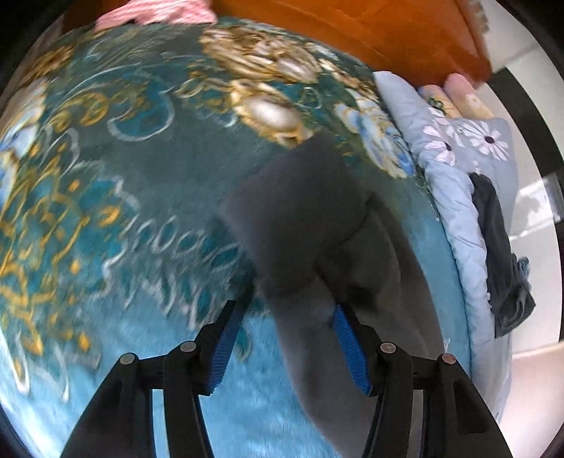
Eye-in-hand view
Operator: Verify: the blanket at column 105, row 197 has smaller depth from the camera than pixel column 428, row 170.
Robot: Yes.
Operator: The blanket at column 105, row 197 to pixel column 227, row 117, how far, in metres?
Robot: 0.129 metres.
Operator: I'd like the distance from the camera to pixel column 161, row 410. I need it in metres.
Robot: 0.087 metres.
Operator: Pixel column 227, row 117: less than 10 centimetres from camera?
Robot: No.
